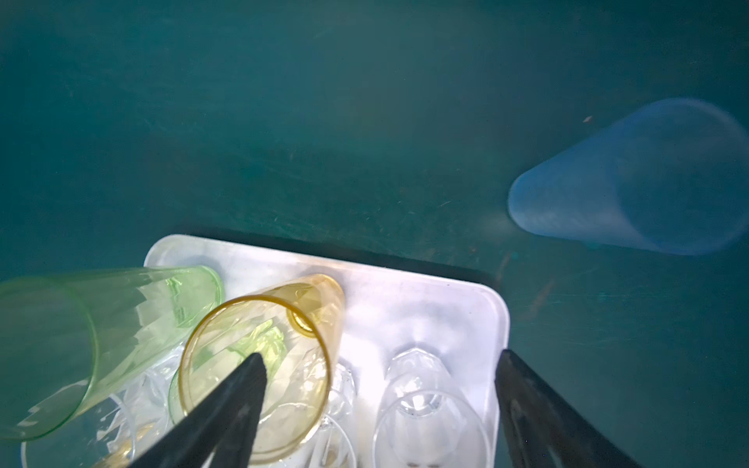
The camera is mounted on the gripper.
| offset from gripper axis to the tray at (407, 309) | 0.033 meters to the right, then 0.113 meters down |
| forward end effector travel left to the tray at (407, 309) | 0.148 meters |
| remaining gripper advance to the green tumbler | 0.042 meters |
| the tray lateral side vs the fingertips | right |
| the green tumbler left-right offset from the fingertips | 0.156 meters to the left |
